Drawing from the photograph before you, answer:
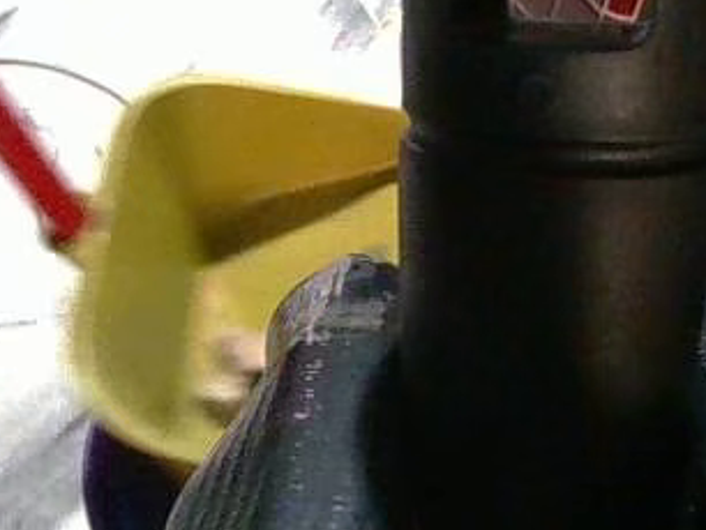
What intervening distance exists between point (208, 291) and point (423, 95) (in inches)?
19.03

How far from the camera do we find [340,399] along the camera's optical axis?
0.224 ft

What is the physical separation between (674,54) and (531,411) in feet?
0.081

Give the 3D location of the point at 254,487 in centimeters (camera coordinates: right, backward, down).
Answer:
(-0.6, -6.2, 1.4)

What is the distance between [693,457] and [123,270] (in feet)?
1.338

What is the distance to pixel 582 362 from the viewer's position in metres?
0.061

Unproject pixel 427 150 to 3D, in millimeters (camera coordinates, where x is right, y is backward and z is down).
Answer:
(5, -62, -7)

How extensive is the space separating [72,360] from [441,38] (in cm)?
36.0

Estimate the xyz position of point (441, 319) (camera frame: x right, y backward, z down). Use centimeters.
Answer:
(0.6, -6.3, 0.4)

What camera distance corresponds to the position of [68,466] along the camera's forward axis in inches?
35.57

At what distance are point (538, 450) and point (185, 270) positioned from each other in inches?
18.73

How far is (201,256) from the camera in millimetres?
544

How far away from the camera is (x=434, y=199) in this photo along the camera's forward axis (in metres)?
0.062

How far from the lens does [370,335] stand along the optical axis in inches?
2.94

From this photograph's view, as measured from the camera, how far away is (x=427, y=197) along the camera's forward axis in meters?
0.063

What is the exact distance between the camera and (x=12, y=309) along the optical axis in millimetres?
1020

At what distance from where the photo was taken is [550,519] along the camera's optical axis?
6.5cm
